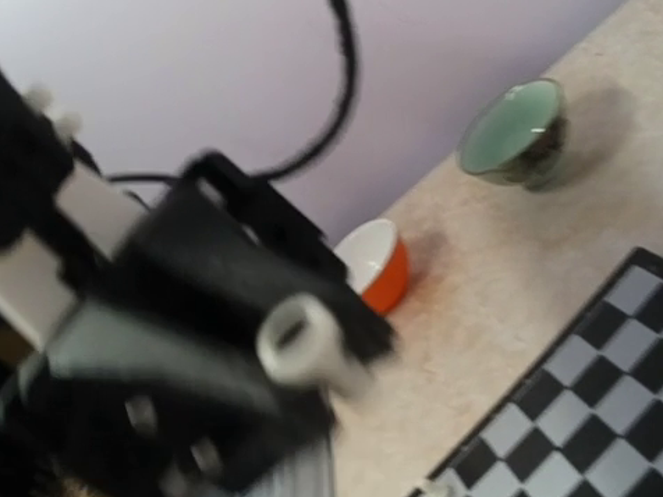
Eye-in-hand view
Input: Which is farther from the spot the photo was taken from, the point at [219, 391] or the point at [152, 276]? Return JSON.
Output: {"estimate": "point at [152, 276]"}
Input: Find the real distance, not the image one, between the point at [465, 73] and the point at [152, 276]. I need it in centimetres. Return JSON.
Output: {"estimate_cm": 72.7}
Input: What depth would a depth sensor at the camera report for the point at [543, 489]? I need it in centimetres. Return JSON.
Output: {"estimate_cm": 41.2}
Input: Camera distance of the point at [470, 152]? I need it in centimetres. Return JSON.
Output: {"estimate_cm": 68.5}
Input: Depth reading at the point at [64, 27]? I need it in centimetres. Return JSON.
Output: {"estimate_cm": 80.0}
